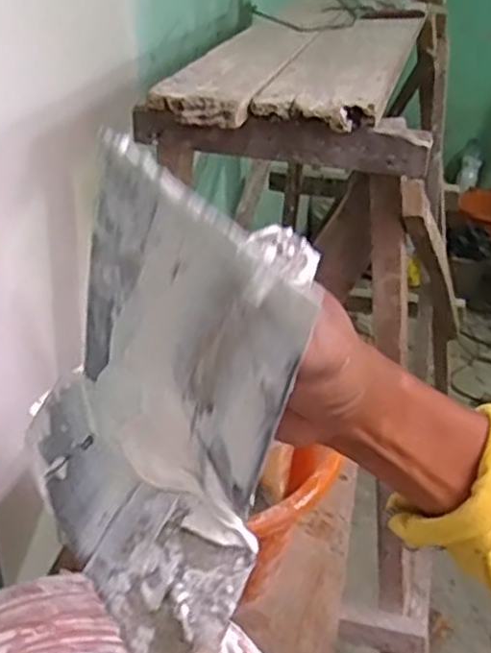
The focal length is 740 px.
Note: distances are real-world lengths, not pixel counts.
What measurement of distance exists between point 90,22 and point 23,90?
0.580 ft

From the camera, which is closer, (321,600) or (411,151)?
(321,600)

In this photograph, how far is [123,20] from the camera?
108.1 centimetres

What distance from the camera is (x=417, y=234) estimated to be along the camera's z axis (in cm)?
92.0

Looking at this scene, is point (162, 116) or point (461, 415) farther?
point (162, 116)

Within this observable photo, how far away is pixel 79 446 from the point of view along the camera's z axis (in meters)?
0.362

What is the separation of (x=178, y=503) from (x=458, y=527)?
153 millimetres

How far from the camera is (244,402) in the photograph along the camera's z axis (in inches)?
10.78

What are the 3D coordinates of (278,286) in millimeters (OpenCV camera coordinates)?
(10, -13, 230)

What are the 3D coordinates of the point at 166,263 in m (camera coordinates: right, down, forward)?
(-0.029, -0.023, 0.273)

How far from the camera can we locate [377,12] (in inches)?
52.21

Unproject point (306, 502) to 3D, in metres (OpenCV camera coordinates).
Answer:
(0.051, 0.144, 0.613)

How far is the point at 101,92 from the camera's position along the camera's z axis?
3.614 feet

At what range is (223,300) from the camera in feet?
0.843

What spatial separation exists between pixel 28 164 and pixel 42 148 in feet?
0.142

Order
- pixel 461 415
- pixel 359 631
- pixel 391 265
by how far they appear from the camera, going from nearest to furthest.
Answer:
pixel 461 415
pixel 391 265
pixel 359 631

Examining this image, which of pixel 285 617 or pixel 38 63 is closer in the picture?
pixel 285 617

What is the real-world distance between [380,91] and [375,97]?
2.7 centimetres

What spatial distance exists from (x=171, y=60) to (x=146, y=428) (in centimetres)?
109.3

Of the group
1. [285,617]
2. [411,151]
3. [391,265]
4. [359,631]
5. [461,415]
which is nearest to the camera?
[461,415]

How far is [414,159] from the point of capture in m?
0.835

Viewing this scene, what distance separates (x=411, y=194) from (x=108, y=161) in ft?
2.145

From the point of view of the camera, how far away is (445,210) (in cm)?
176.0
